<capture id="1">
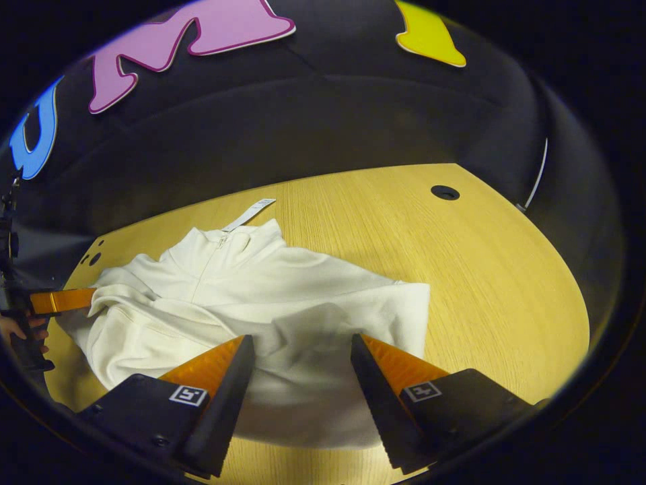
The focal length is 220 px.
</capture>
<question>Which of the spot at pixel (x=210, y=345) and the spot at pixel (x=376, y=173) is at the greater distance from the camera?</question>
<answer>spot at pixel (x=376, y=173)</answer>
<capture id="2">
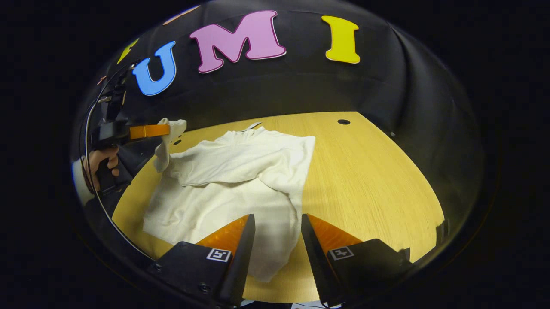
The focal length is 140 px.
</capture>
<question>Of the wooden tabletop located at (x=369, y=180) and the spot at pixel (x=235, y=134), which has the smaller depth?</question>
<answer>wooden tabletop located at (x=369, y=180)</answer>
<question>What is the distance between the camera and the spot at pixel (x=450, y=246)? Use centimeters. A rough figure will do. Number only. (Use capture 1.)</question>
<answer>25</answer>
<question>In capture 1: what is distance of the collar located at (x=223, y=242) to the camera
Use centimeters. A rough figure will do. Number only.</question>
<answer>30</answer>
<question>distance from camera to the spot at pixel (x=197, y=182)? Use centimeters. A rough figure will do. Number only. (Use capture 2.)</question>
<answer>33</answer>
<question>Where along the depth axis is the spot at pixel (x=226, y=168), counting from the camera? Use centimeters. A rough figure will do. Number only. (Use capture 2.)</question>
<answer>33</answer>
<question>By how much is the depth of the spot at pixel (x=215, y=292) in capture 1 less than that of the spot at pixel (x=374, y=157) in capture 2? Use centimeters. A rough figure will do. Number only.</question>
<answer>10</answer>
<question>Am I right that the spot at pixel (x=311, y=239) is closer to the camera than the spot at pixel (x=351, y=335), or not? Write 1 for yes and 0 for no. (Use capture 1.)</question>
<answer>0</answer>
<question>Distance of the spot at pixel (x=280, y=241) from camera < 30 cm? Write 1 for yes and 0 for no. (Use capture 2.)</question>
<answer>1</answer>
